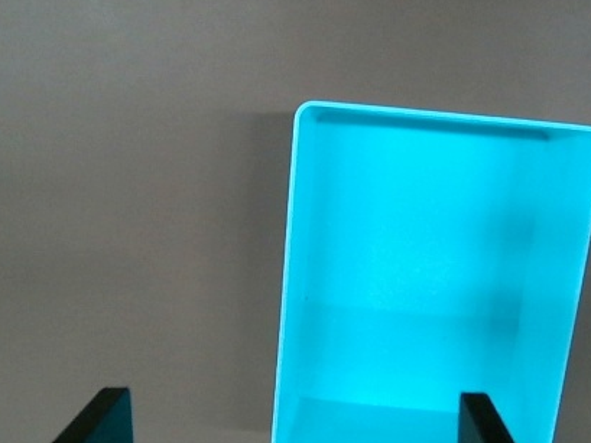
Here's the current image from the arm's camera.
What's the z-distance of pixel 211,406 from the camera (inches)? 23.7 in
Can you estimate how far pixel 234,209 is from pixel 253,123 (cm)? 8.6 cm
